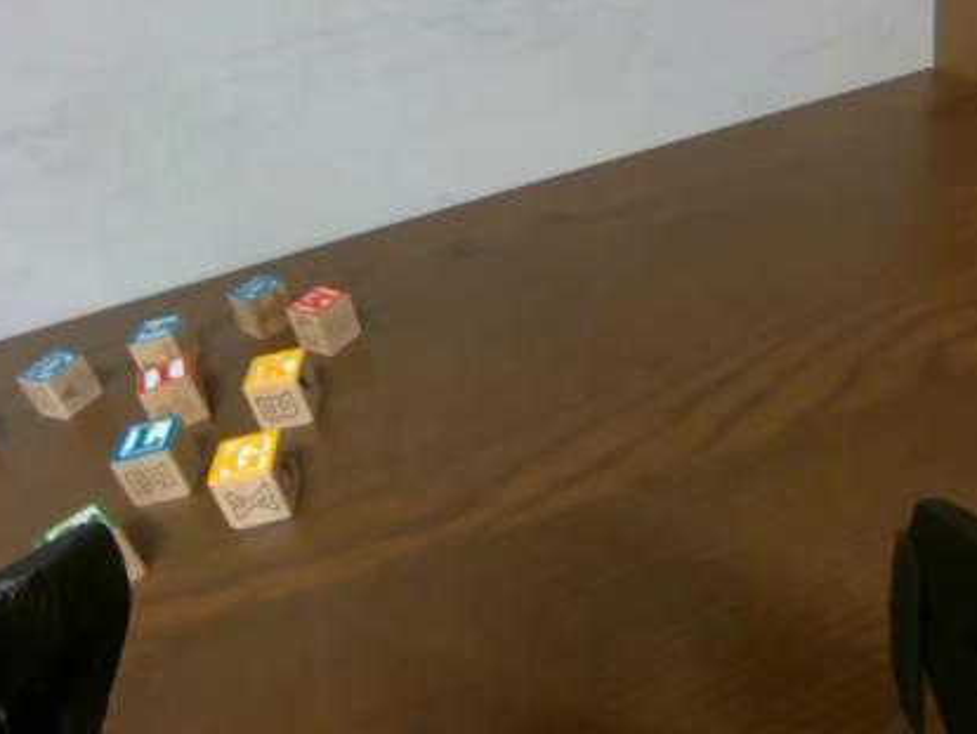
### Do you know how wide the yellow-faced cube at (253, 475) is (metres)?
0.037 m

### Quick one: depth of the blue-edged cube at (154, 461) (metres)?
0.377 m

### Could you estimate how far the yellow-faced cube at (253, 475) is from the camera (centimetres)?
34.7 cm

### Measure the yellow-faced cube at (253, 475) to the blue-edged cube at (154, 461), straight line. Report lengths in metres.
0.065 m

